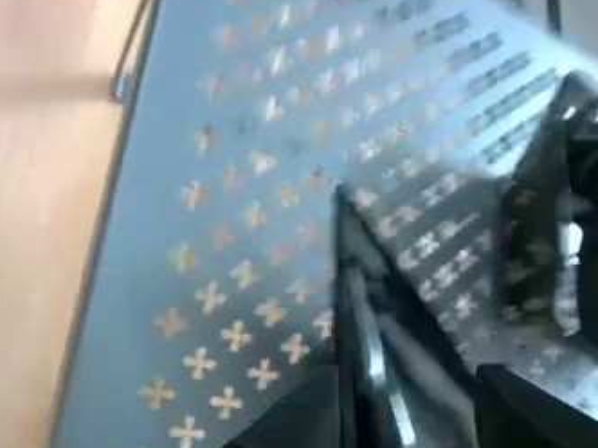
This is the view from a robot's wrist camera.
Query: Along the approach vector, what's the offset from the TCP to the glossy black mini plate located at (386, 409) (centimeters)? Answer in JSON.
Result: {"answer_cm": 1}
